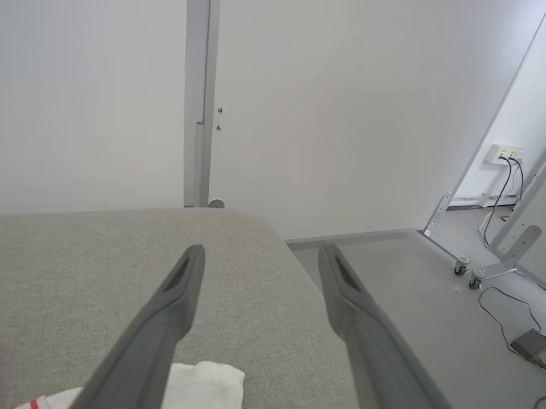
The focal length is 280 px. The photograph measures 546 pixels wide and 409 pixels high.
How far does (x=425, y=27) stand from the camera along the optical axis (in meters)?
0.726

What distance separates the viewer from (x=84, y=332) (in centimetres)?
23.1

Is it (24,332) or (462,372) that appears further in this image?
(462,372)

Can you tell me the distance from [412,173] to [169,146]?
32.95 inches

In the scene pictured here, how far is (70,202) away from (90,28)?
1.042 feet

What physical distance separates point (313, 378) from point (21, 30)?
598mm

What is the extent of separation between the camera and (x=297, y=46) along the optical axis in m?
0.613

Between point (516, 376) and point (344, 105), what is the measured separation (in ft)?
2.828

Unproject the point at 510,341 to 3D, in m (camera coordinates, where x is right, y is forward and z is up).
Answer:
(0.714, 0.863, -0.412)

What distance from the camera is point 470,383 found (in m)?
0.728

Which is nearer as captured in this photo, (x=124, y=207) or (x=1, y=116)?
(x=1, y=116)

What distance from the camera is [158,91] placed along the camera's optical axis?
0.502 metres

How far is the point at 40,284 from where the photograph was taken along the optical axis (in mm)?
260

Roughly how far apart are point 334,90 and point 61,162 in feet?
2.041

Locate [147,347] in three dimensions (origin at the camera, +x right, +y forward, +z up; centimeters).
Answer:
(-3.0, 6.5, -3.4)

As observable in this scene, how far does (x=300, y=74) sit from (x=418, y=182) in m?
0.657

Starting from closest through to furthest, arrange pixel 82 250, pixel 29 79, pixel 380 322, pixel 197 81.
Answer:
pixel 380 322, pixel 82 250, pixel 29 79, pixel 197 81

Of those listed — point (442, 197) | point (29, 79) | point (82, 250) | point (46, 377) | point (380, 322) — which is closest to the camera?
point (380, 322)

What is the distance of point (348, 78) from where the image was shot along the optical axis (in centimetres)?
71.0

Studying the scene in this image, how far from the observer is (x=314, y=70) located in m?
0.659

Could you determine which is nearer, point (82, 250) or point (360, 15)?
point (82, 250)

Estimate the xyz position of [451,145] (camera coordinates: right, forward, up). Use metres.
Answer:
(0.627, 1.021, 0.210)

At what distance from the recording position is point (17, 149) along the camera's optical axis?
1.459ft
